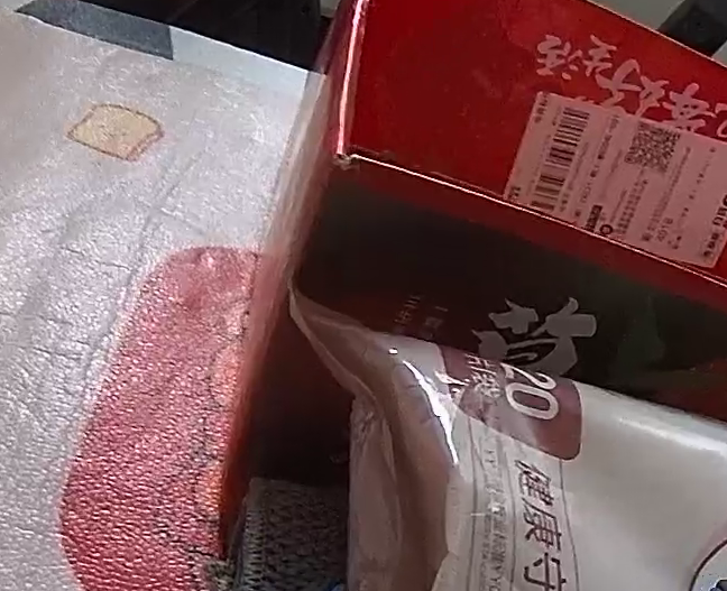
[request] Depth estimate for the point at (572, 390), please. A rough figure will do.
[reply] I'd say 16 cm.
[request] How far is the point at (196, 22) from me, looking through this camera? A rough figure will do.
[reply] About 86 cm from the camera.
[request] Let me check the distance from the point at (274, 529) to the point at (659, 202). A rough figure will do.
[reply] My estimate is 30 cm.
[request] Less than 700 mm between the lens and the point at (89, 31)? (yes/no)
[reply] Yes
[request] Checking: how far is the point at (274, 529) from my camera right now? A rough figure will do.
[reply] I'd say 19 cm.
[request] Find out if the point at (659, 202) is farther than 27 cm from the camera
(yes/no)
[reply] Yes
